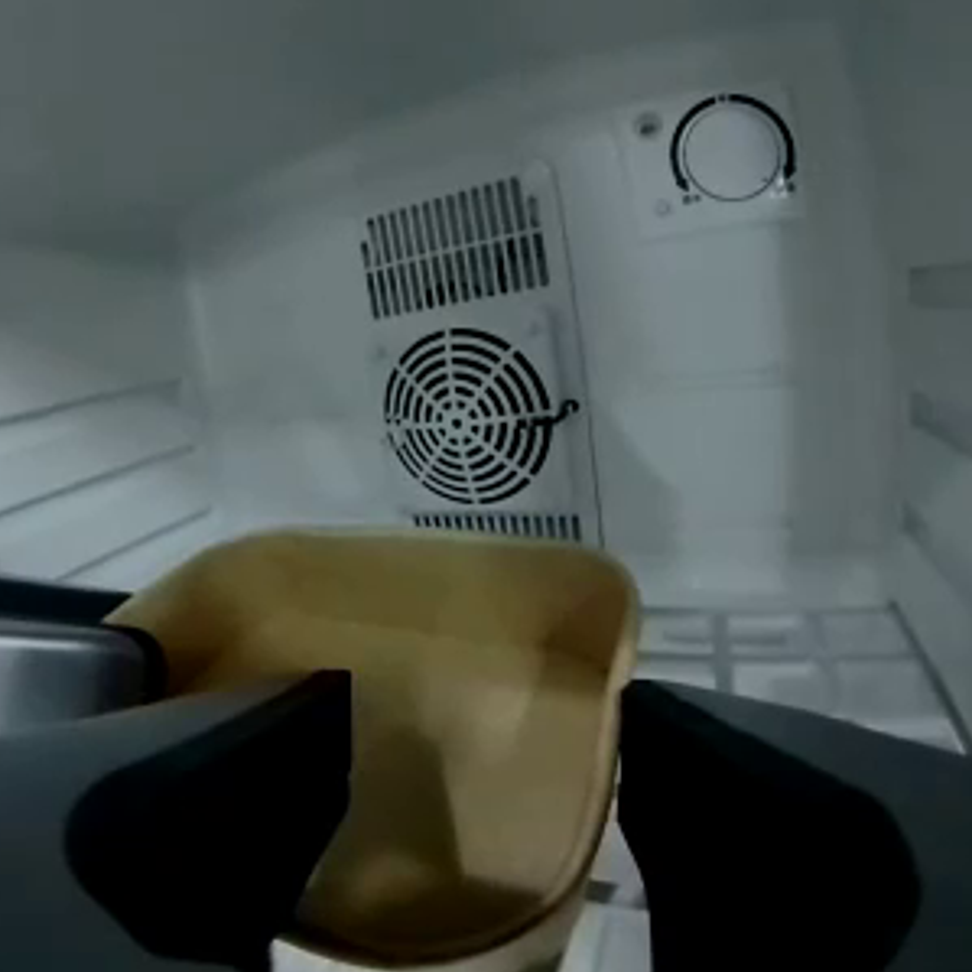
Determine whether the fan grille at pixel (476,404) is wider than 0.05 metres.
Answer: yep
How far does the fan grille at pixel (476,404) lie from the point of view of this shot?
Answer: I'd say 20.7 centimetres.
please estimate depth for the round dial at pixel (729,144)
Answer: Around 15.2 centimetres.
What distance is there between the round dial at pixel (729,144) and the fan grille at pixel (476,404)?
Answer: They're about 14.2 centimetres apart.
